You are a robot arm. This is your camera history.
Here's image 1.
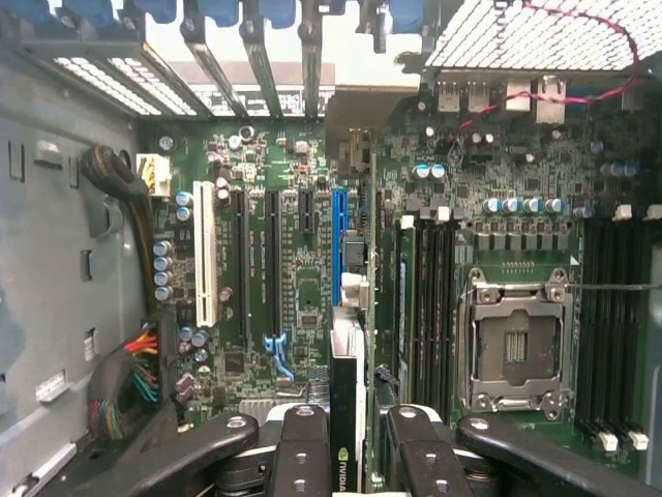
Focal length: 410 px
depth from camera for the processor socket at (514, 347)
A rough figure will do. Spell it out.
Ten inches

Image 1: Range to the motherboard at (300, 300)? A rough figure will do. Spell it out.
Ten inches

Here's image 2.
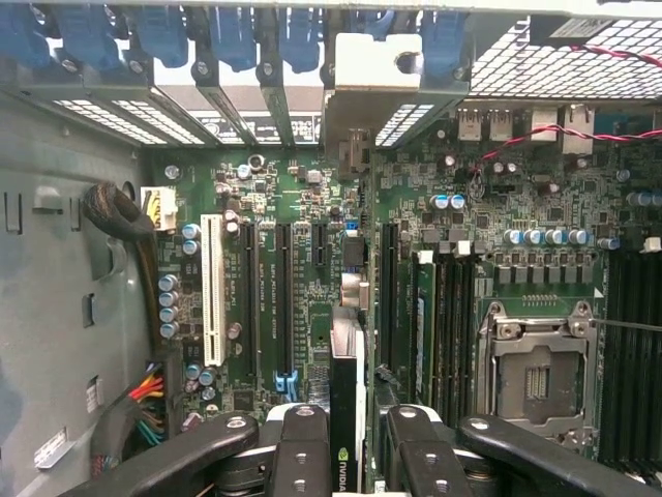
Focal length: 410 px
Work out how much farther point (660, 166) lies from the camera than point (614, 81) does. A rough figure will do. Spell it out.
Three inches

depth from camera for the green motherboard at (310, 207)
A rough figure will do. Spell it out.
Nine inches

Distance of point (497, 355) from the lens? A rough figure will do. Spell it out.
Ten inches

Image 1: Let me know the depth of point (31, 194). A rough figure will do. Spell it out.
Six inches

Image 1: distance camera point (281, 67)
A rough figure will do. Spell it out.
Seven inches

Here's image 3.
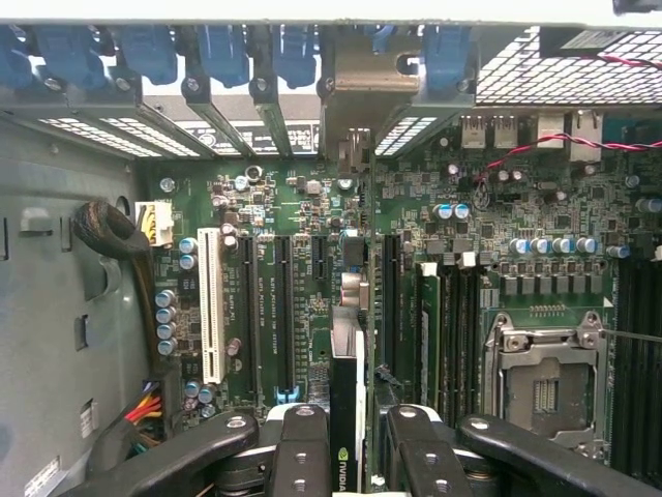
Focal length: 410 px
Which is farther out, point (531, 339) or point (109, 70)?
Point (531, 339)

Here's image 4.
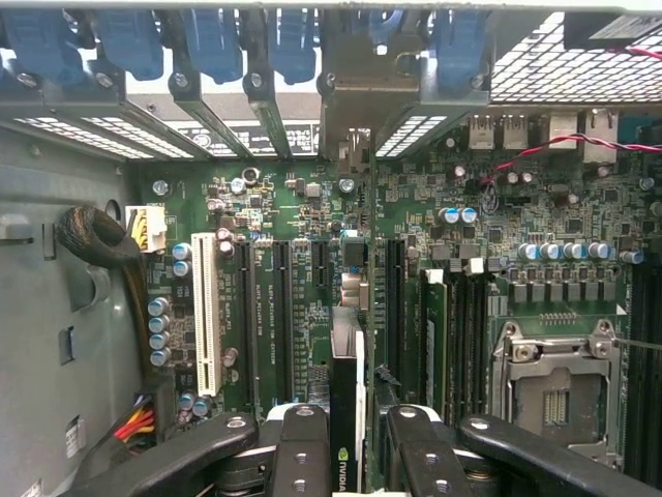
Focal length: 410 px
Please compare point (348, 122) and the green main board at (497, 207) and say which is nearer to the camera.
Point (348, 122)

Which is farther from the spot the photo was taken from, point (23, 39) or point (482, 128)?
Point (482, 128)

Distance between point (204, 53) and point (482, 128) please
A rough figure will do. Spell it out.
Six inches

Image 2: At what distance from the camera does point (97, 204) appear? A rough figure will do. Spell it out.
Seven inches

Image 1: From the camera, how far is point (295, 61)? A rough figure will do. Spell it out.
Six inches

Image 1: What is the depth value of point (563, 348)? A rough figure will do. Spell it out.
Ten inches

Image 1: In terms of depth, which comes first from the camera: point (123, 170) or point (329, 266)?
Point (123, 170)

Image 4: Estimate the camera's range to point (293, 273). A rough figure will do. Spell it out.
Nine inches

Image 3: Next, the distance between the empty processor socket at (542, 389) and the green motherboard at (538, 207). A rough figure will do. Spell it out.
Four inches

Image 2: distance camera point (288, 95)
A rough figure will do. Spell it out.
Six inches

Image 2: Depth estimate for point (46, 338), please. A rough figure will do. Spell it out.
Six inches

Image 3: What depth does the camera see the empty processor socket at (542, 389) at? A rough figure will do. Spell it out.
Ten inches

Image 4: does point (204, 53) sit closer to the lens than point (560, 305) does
Yes

